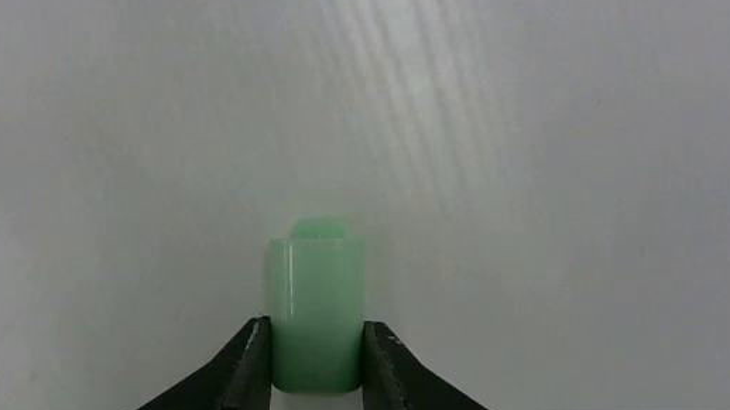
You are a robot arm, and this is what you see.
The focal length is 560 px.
How long would the green marker near x=318, y=263 be if I held it up to a ruler? Answer in m. Just the number. -> 0.045
Before I do anything, I need to know how wide the green marker near x=318, y=263 is. Answer in m. Just the number. -> 0.023
